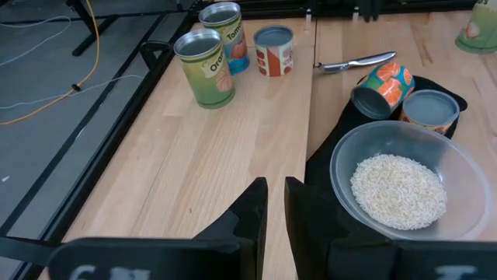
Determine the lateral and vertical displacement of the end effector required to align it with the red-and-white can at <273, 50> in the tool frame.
Shift 24 millimetres right and 56 millimetres up.
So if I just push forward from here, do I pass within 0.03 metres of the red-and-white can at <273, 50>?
no
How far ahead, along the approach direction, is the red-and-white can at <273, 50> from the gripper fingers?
About 318 millimetres along the axis.
